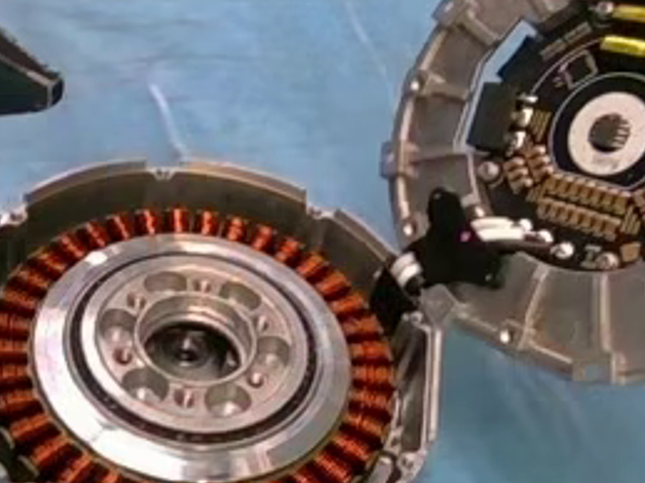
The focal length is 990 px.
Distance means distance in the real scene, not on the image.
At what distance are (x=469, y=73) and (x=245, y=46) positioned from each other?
127mm

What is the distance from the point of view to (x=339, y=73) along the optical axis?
1.009 ft

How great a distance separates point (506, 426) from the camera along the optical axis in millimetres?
219

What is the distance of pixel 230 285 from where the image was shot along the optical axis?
19.3cm

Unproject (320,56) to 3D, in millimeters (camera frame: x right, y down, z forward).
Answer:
(0, -59, 312)

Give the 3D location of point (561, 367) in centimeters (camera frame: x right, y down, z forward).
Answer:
(4.4, 2.3, 18.6)

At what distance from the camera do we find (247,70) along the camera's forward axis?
11.78 inches

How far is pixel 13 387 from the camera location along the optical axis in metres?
0.170

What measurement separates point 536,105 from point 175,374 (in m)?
0.084

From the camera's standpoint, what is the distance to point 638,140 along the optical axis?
0.180 meters

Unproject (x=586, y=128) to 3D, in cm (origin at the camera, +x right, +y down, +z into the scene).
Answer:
(4.8, -2.1, 18.5)

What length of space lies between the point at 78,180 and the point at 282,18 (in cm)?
14.3

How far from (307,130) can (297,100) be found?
1.4 centimetres

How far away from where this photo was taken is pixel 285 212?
207 mm

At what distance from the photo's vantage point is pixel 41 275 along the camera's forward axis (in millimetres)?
190

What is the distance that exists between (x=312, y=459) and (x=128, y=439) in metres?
0.032

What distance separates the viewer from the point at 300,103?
0.961ft

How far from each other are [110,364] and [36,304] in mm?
22
